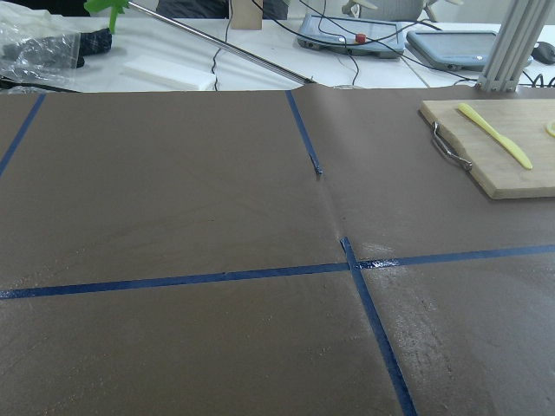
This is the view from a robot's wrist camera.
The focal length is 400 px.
From the lens, point [1, 242] is about 41.5cm away.
The straight-line distance between point [488, 111] and point [55, 54] is 86.4cm.
In this image, the depth of point [370, 166] is roughly 55.3cm.
The camera is separated from point [456, 107] by 66.2cm.
The estimated depth of point [446, 301] from the camera is 39.4cm.
The estimated depth of point [328, 106] from the camera is 67.2cm.
The distance between the camera and point [55, 54] comes out to 86.2cm.
Point [488, 111] sits 65.9cm from the camera.
